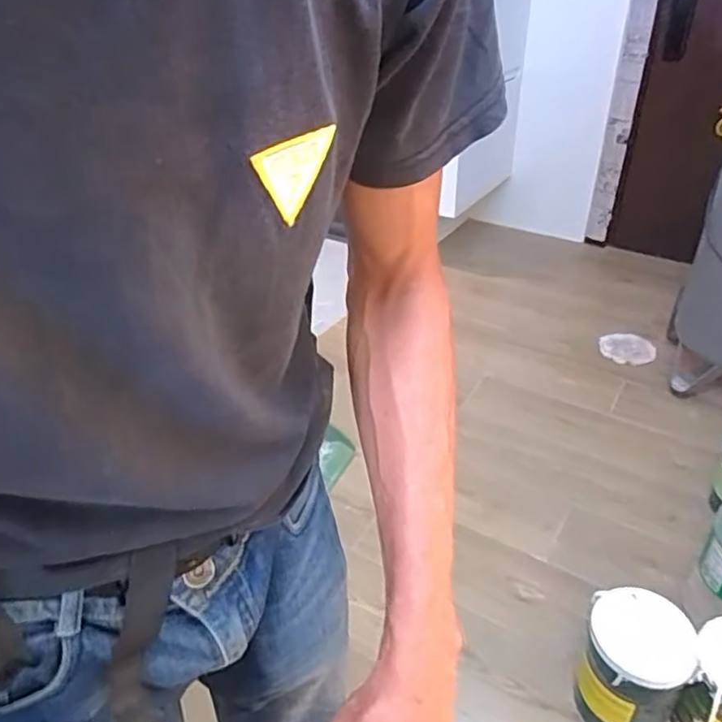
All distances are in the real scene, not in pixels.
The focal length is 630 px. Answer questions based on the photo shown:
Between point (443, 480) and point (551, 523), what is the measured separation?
1387mm

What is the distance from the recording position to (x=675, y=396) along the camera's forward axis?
2.039 m

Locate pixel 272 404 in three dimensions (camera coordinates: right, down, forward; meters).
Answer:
(-0.049, 0.024, 0.349)

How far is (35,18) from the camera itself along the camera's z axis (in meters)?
0.151

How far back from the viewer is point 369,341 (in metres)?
0.409

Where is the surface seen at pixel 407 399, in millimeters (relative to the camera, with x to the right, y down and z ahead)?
(29, 23, 385)

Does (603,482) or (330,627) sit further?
(603,482)

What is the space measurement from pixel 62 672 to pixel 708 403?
79.82 inches

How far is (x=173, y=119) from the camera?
0.189 meters

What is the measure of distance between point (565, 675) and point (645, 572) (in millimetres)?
359

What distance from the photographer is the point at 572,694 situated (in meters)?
1.229

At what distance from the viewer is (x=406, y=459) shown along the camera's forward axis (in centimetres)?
37.8

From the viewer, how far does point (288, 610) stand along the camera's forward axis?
49.8 centimetres

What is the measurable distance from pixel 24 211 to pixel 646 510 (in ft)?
5.692

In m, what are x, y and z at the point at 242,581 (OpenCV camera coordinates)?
(-0.080, 0.149, 0.430)

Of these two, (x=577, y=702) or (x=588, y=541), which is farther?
(x=588, y=541)

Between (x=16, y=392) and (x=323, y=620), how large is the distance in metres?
0.403

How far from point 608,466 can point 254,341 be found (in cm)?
180.0

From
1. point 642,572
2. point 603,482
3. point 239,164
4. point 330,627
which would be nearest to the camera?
point 239,164

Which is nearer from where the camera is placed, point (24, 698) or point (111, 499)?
point (111, 499)

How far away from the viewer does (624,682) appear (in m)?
1.054

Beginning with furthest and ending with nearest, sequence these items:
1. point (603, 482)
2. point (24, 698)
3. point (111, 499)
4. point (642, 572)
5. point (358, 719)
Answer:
point (603, 482) → point (642, 572) → point (24, 698) → point (358, 719) → point (111, 499)

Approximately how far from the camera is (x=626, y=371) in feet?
7.211
